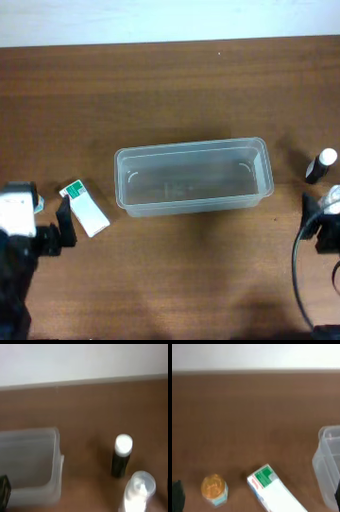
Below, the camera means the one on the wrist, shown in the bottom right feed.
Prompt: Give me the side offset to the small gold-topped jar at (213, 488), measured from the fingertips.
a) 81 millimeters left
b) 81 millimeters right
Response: a

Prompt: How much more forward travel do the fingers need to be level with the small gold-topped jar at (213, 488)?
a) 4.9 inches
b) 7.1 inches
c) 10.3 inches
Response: a

